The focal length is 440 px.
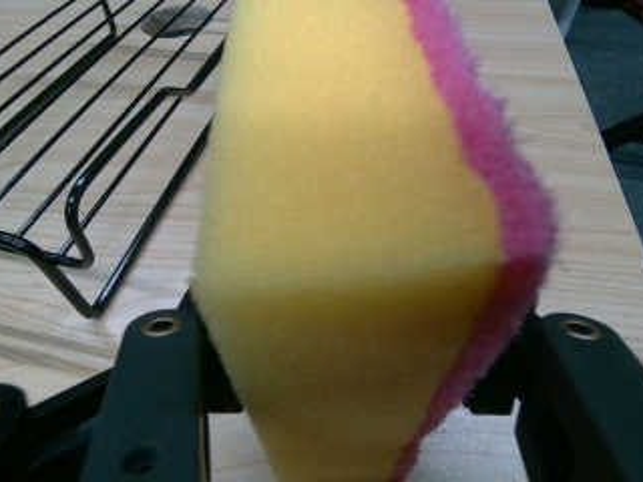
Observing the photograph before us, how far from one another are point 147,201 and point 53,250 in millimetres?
42

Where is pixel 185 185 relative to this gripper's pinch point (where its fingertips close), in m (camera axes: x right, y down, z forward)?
(-0.066, -0.031, 0.082)

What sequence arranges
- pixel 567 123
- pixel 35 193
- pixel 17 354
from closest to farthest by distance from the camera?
pixel 17 354 < pixel 35 193 < pixel 567 123

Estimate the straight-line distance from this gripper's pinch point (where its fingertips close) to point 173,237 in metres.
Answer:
0.09

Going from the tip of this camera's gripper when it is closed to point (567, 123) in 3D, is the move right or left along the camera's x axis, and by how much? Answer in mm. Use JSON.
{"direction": "right", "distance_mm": 116}

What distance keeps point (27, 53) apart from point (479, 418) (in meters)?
0.33

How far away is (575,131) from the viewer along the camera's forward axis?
0.701 feet

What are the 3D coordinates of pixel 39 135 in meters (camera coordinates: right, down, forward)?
(-0.148, -0.055, 0.224)

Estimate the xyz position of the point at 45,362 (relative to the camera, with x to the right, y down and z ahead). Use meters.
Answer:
(-0.093, 0.041, 0.144)

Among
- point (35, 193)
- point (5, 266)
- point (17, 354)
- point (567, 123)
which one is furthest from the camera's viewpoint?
point (567, 123)

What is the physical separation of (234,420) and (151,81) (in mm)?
201

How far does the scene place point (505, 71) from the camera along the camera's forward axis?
0.25 m

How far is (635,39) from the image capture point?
1.55 meters

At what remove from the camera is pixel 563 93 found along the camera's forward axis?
23.4 centimetres

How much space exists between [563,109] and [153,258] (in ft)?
0.69

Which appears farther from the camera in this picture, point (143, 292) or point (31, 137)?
point (31, 137)

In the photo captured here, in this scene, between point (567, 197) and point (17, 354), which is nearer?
point (17, 354)

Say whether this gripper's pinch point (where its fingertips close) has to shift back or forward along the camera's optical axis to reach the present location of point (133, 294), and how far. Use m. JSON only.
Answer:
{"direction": "forward", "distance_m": 0.047}

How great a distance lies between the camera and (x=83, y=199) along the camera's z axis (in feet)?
0.63

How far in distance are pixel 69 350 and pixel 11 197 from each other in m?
0.09

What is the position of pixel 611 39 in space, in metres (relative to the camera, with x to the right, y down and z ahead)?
(1.021, -0.711, 1.555)

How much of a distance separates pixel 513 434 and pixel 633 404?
0.266 ft

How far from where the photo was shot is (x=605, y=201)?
18.5 centimetres

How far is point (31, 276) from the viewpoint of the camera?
0.17 metres

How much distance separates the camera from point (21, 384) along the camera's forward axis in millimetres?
139

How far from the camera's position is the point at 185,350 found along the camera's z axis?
67 millimetres
